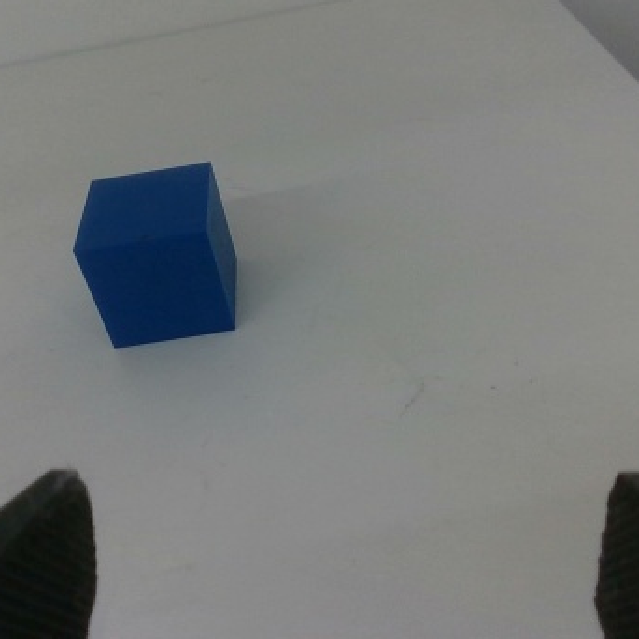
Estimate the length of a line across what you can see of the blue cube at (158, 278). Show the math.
Physical size ≈ 6.7 cm
Endpoints: (142, 174), (168, 338)
Size in the image = sqrt((168 - 142)^2 + (338 - 174)^2) = 166 px
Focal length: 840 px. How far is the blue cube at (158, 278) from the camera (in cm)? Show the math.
Depth = focal length * physical size / size in the image = 840 * 6.7 / 166 = 33.9 cm
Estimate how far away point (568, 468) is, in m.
0.267
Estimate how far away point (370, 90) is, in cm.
49.2
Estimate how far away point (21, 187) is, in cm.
46.7
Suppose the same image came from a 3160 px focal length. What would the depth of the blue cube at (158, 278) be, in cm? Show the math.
Depth = focal length * physical size / size in the image = 3160 * 6.7 / 166 = 127.5 cm
